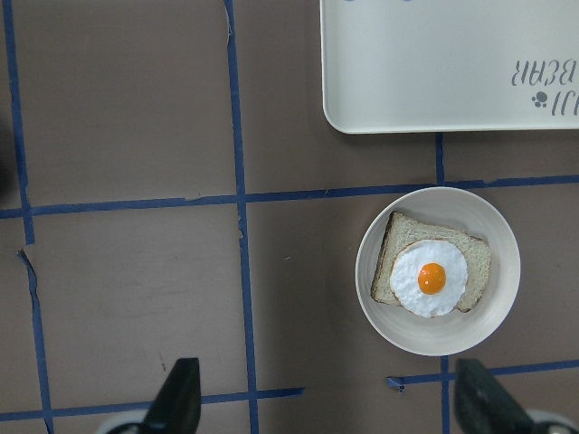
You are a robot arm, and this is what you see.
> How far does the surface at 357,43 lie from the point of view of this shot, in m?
approx. 0.484 metres
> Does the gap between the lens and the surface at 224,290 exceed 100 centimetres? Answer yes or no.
no
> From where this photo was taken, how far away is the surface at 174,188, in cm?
approx. 48.0 centimetres
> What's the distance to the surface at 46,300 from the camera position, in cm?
approx. 47.7 centimetres
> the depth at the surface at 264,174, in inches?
approx. 19.2 inches
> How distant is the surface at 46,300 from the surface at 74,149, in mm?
approx. 175 millimetres
